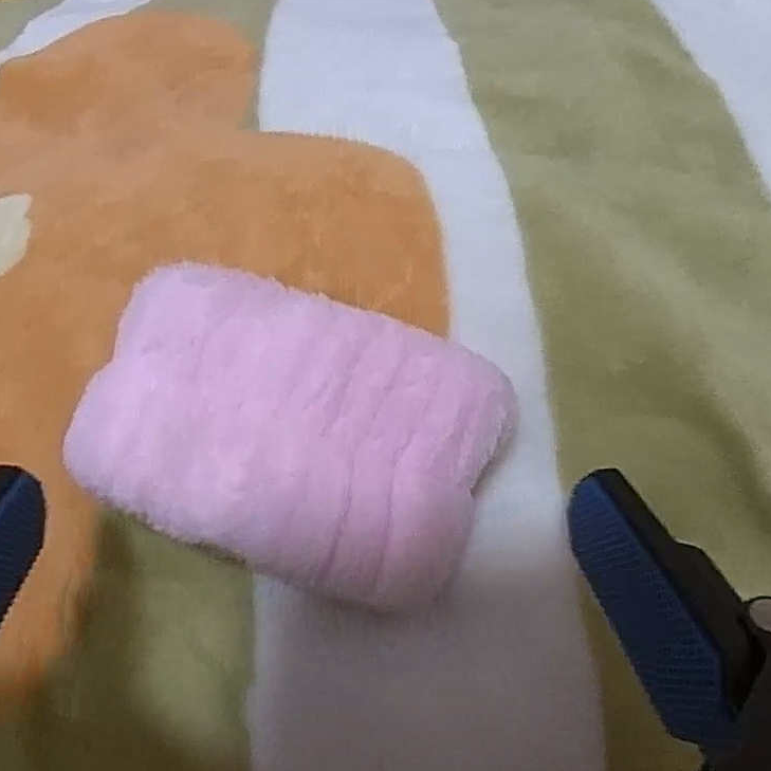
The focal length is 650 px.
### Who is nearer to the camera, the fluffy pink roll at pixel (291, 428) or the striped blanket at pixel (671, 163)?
the fluffy pink roll

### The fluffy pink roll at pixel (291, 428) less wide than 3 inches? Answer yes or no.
yes

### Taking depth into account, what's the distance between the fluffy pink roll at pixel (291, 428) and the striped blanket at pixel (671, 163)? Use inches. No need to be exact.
5 inches

